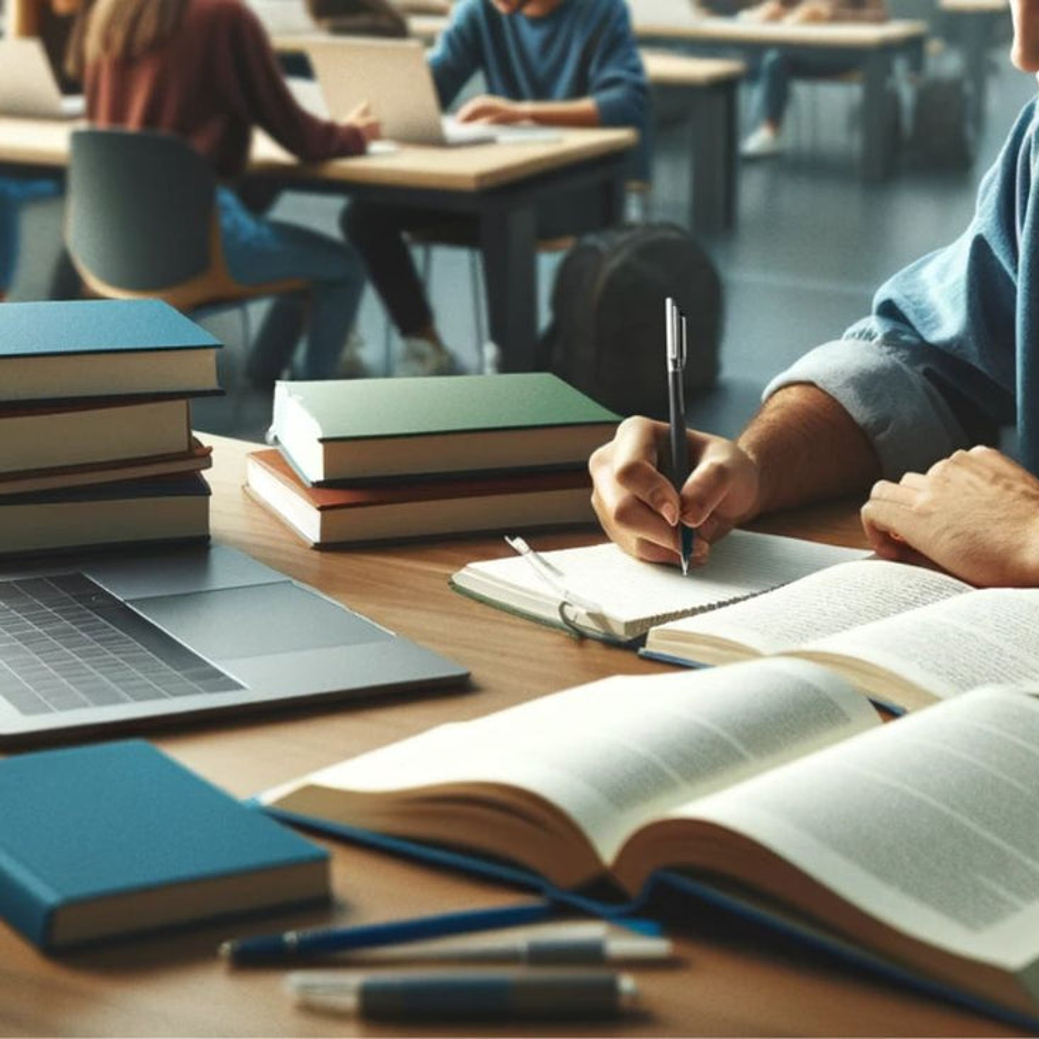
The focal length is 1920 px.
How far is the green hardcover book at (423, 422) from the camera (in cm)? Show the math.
Edge pixels: (268, 437), (621, 419)
Real size across the view ≈ 27.0 cm
Size in the image = sqrt((621 - 268)^2 + (437 - 419)^2) = 353 px
Distance from the camera = focal length * real size / size in the image = 1920 * 27.0 / 353 = 146.9 cm
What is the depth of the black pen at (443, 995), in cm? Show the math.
Edge pixels: (292, 1000), (636, 993)
Real size across the view ≈ 13.3 cm
Size in the image = sqrt((636 - 292)^2 + (1000 - 993)^2) = 344 px
Distance from the camera = focal length * real size / size in the image = 1920 * 13.3 / 344 = 74.2 cm
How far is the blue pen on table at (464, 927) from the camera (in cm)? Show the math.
Edge pixels: (220, 949), (628, 915)
Real size across the view ≈ 16.8 cm
Size in the image = sqrt((628 - 220)^2 + (949 - 915)^2) = 409 px
Distance from the camera = focal length * real size / size in the image = 1920 * 16.8 / 409 = 78.9 cm
